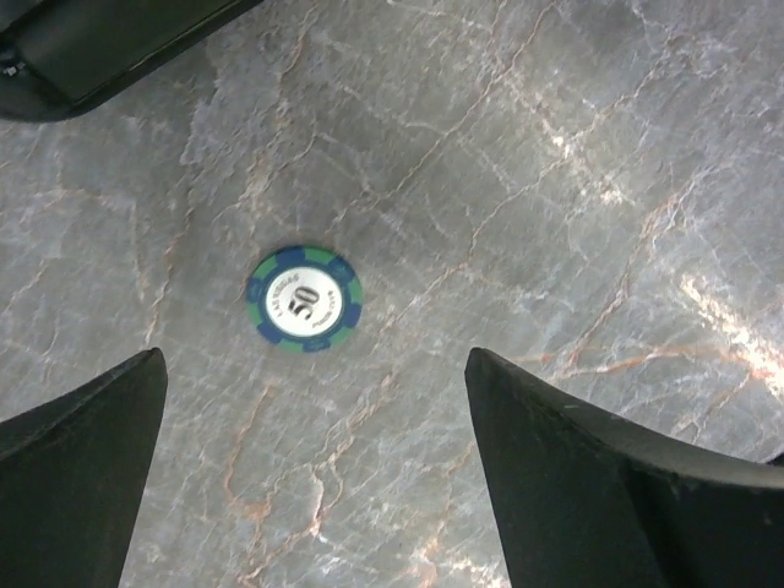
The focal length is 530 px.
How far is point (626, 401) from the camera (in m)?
0.201
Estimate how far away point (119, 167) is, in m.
0.167
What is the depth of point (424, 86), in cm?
15.5
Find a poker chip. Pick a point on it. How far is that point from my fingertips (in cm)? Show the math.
Where the fingertips would meet: pixel (314, 362), depth ≈ 14.9 cm
Poker chip: pixel (304, 294), depth ≈ 18.3 cm
Forward = object depth − fingertip depth = 18.3 − 14.9 = 3.4 cm
Right of the fingertips ≈ -0.4 cm
Down from the fingertips ≈ -1.9 cm
Straight-line distance = √(forward² + right² + down²) = √(3.4² + (-0.4)² + (-1.9)²) = 3.9 cm
